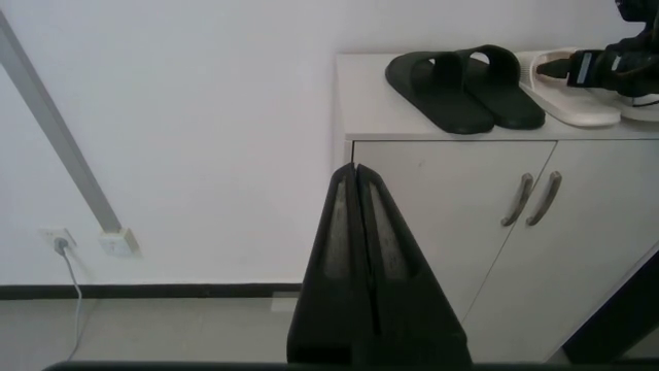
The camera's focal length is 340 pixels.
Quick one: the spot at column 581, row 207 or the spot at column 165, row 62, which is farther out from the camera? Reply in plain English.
It would be the spot at column 165, row 62.

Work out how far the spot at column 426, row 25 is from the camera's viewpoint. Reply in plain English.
It's 63.7 centimeters away.

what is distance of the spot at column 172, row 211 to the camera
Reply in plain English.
The depth is 89.3 centimeters.

